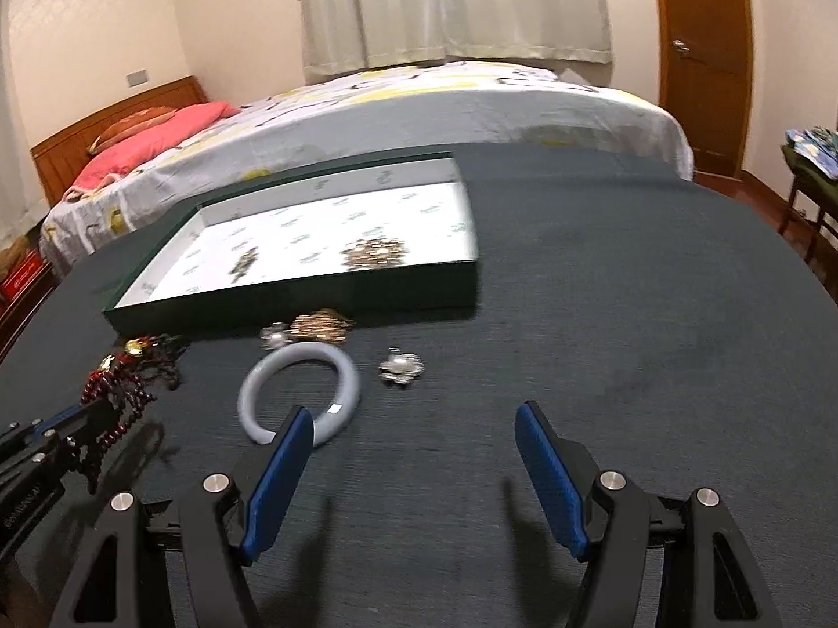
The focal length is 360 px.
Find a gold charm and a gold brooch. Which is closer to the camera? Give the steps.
Gold charm: at (324, 325), depth ≈ 21.1 cm
Gold brooch: at (369, 251), depth ≈ 25.7 cm
Compare the depths: 21.1 < 25.7
Closer to the camera: gold charm
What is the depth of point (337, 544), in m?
0.124
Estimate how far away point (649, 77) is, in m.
1.341
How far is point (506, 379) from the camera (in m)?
0.175
